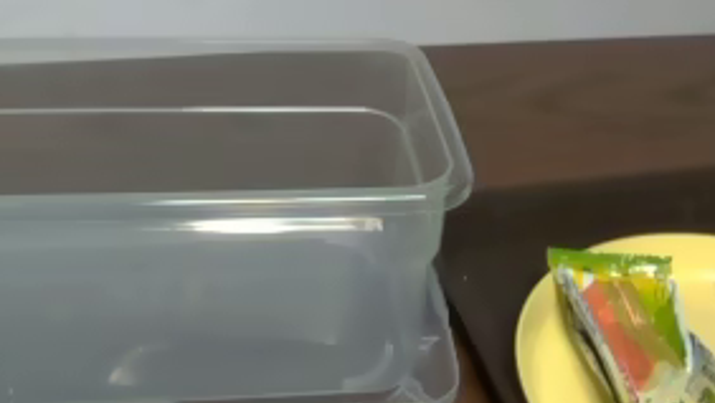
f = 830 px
**Give the depth of point (371, 87) relative to the camera. Roughly is fine.**
368 millimetres

**Length of the straight line joining point (122, 176) and point (282, 153)? Roughly is fine.**
76 millimetres

**Ranking point (122, 305) and point (282, 153) by distance from the camera, which comes out farther?**
point (282, 153)

**Which object, point (335, 100) or point (183, 211), has more distance to the camera?**
point (335, 100)

